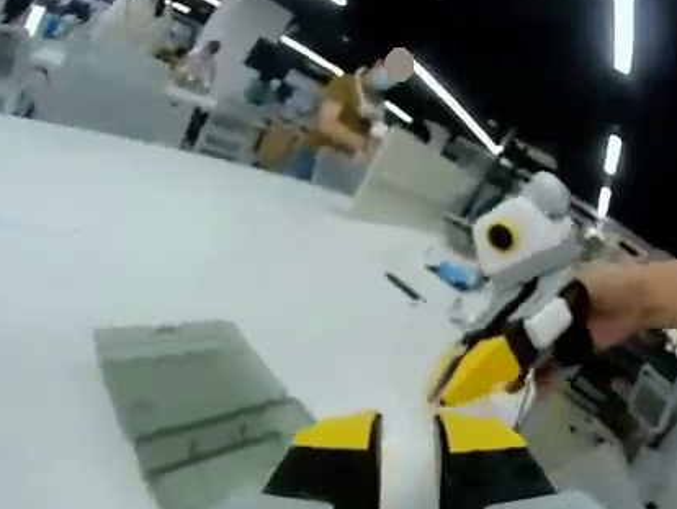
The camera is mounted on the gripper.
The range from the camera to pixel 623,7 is 4.0 ft.
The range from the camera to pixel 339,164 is 5.3 ft.
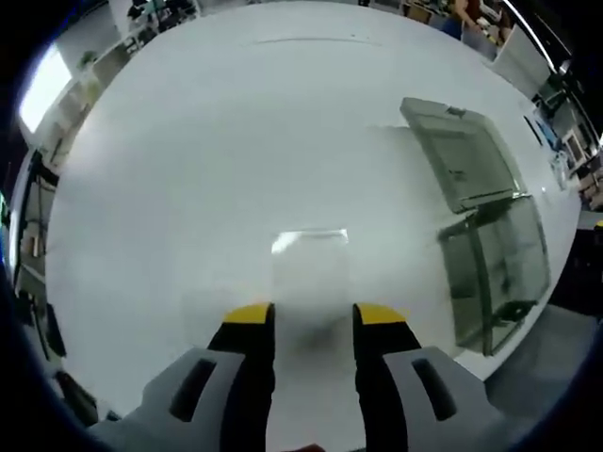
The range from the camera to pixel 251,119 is 0.6 ft.
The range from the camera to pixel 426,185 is 0.5 ft.
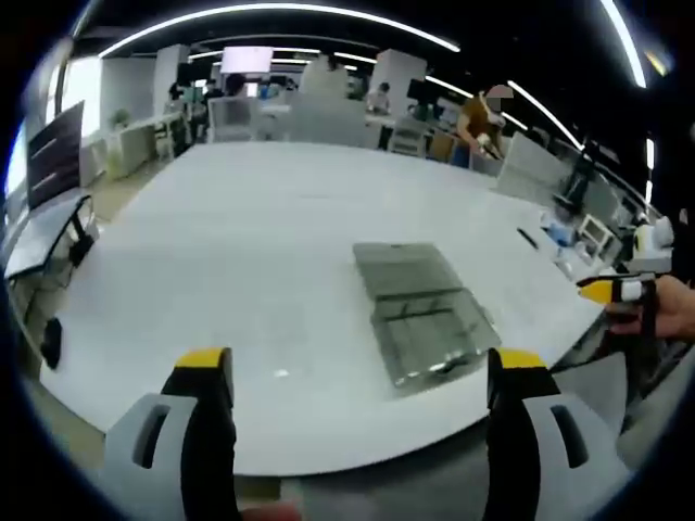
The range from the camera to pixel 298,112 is 3.4 ft.
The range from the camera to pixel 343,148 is 3.5 ft.
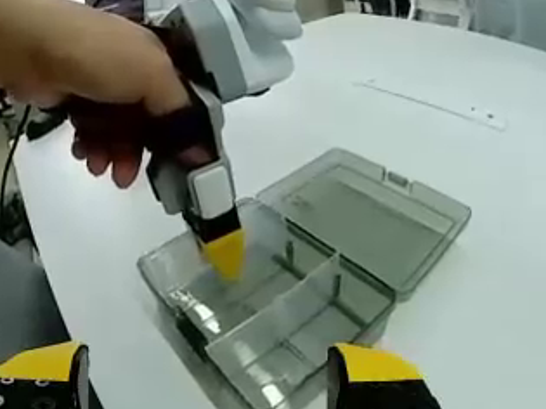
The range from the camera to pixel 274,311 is 0.8 ft.
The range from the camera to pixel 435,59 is 2.4 ft.
